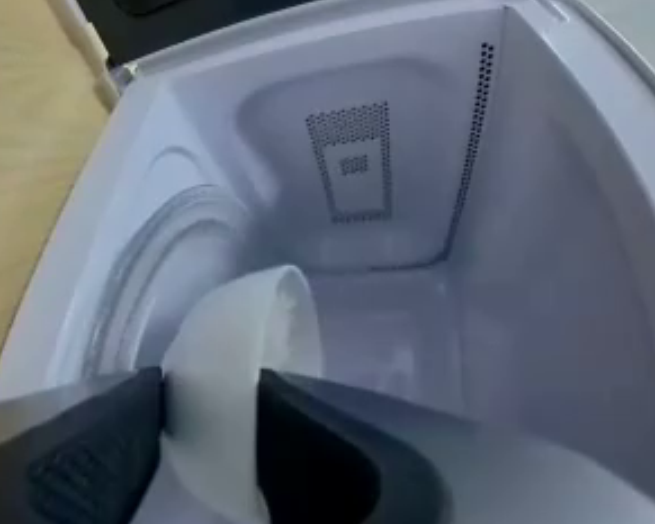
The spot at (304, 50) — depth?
15.5 cm
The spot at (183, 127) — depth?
18.0 cm
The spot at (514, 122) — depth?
18.1 cm
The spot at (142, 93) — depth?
15.7 cm
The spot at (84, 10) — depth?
12.3 cm
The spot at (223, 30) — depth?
14.8 cm
